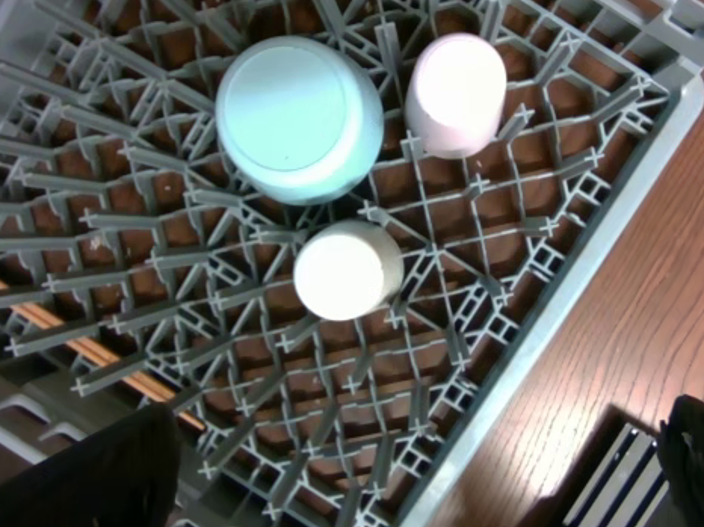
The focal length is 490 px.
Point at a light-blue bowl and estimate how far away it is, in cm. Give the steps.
Position in the image: (298, 100)
Edges: (238, 57), (360, 179)
Size in pixels = √((360 - 238)² + (179 - 57)²) = 173 px
Actual size ≈ 11.2 cm
Depth = focal length · actual size / size in pixels = 490 · 11.2 / 173 = 31.7 cm
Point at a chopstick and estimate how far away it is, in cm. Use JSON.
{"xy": [95, 354], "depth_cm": 41.3}
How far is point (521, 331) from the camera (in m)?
0.403
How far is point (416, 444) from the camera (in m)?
0.416
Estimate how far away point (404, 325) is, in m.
0.406
